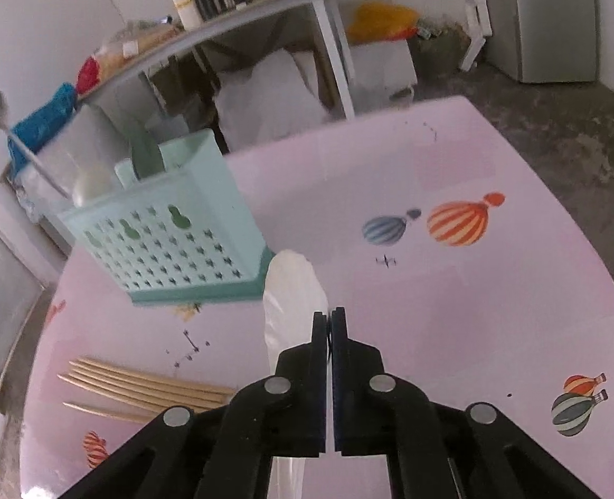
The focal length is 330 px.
the pink balloon-print table at 462,306 range from camera (centimeters): 22.4
the white translucent plastic rice paddle at 293,295 depth estimate (centimeters): 14.4
the point at 485,57 distance from viewpoint (centimeters): 164.6
the point at 379,155 vs the point at 353,382 closest: point at 353,382
more distant: the point at 144,407 or the point at 441,52: point at 441,52
